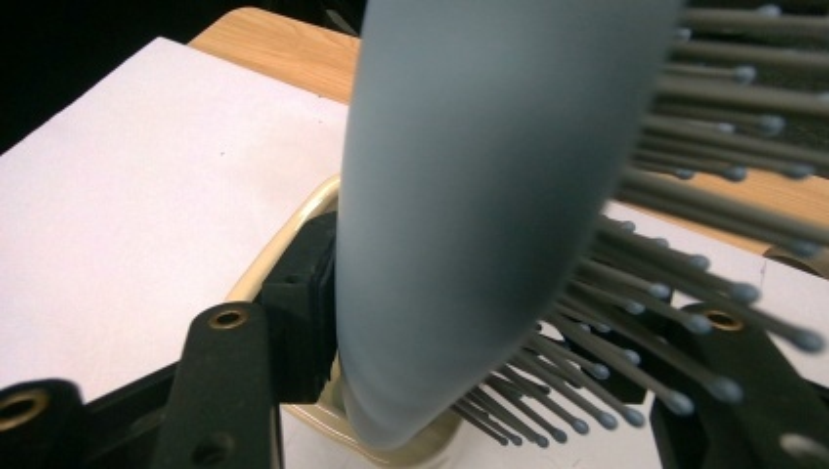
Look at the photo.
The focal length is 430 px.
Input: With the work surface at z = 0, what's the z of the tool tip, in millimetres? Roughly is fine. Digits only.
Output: 126
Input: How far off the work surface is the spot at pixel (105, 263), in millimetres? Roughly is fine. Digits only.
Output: 0
